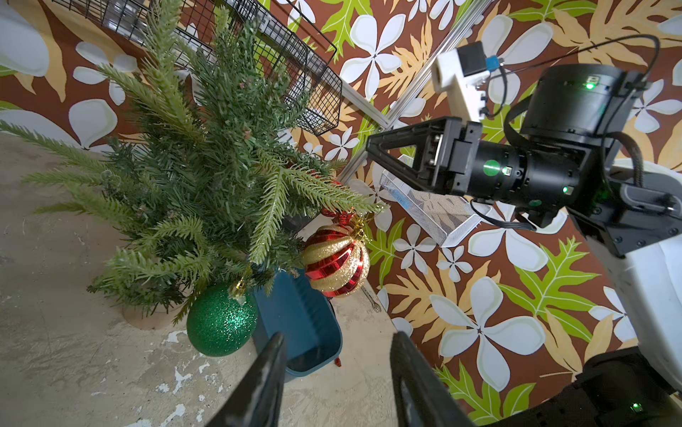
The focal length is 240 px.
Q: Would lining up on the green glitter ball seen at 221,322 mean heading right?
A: No
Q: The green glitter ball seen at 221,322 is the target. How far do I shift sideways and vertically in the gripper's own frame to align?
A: You'd move 3.8 in to the left and 2.9 in down.
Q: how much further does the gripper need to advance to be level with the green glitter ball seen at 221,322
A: 2.8 in in the pointing direction.
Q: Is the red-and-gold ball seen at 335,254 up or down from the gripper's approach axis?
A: For pointing at the red-and-gold ball seen at 335,254, the required vertical shift in the gripper's own frame is down.
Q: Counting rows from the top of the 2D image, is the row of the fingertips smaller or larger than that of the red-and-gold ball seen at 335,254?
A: The row number is larger for the fingertips.
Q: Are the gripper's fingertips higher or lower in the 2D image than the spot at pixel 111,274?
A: In the 2D image, the gripper's fingertips appear lower than the spot at pixel 111,274.
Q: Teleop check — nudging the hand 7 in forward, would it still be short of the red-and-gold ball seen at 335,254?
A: No
